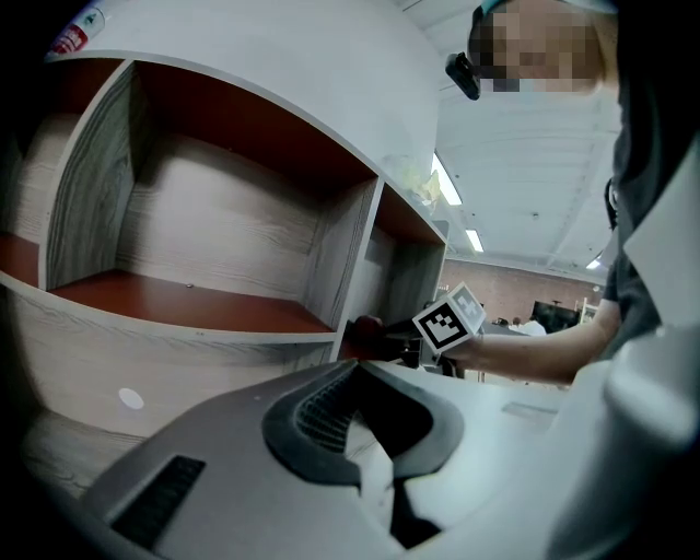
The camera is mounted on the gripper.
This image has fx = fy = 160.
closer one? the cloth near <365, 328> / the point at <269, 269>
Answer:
The point at <269, 269>
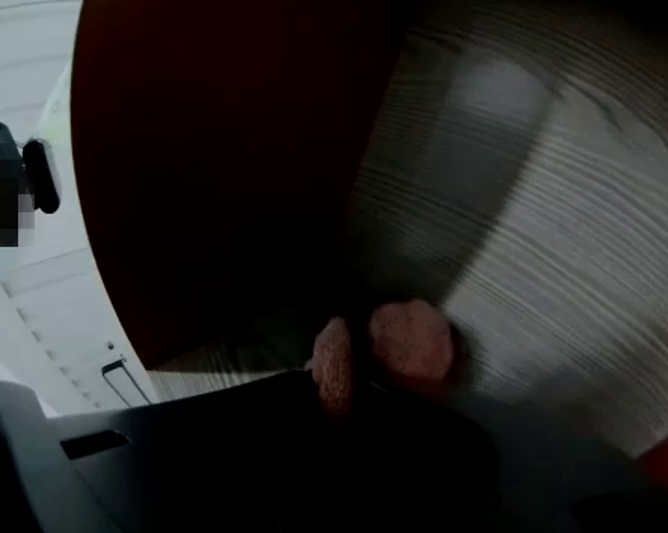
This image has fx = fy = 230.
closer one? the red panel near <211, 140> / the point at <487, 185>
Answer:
The red panel near <211, 140>
